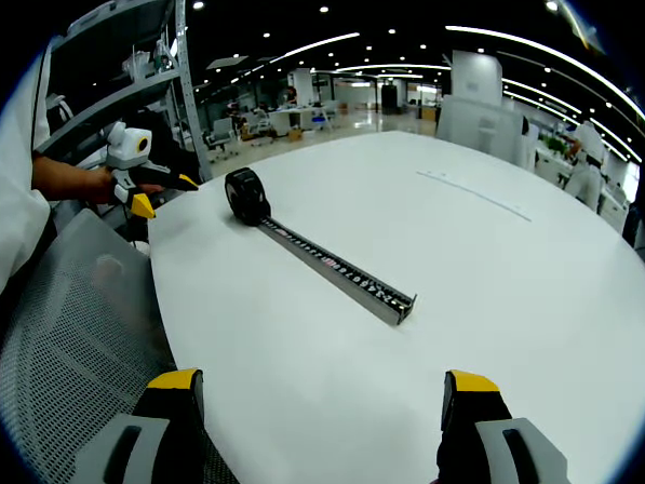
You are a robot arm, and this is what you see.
Comparing pixel (245, 264) and pixel (397, 316), the more distant object is pixel (245, 264).
The distance between the camera and pixel (461, 268) comes out to 22.0 centimeters.
Pixel (190, 348) sits 17.3 centimeters from the camera.
Ranking pixel (201, 354) and pixel (278, 82) by depth, the farther comes out as pixel (278, 82).
The photo places pixel (426, 309) at a depth of 18.6 centimeters.
The direct distance between pixel (397, 316) and pixel (245, 264) works out to 18.9 centimeters.
A straight line from pixel (461, 268) to pixel (201, 354) would be 28.0 centimeters long.
